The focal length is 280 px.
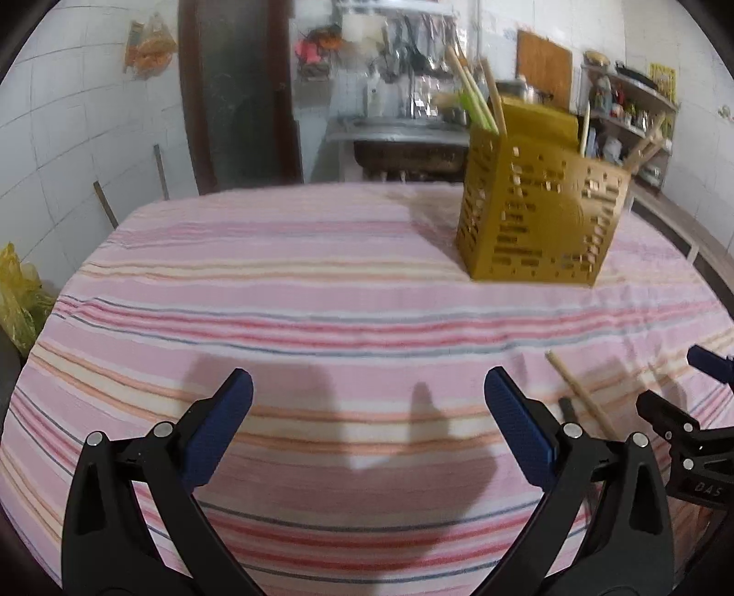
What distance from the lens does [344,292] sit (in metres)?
0.221

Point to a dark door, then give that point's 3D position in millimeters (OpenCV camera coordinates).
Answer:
[234, 92], at (-694, -1050, 1093)

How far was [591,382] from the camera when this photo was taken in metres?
0.149

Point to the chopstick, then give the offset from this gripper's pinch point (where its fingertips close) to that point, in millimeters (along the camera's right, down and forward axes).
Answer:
[581, 394], offset (147, 35, 13)

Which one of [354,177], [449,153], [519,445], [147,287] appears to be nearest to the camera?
[519,445]

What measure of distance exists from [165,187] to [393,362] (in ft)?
6.013

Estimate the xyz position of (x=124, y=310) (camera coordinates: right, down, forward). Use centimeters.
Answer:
(-22.7, 1.7, 19.2)

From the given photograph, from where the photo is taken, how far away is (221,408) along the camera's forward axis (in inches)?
3.19

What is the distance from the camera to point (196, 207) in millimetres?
349

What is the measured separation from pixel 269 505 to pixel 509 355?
0.172 meters

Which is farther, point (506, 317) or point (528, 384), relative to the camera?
point (506, 317)

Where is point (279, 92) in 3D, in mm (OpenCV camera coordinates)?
(-445, -1021, 1133)

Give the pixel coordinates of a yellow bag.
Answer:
[19,298]

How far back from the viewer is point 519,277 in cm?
23.4

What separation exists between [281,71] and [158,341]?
147.3 cm

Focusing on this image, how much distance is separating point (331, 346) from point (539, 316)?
0.543 ft

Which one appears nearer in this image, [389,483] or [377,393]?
[389,483]

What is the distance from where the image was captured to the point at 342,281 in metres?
0.230

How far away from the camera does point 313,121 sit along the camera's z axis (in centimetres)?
125.3

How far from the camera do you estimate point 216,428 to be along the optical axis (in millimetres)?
75

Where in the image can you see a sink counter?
(404, 129)
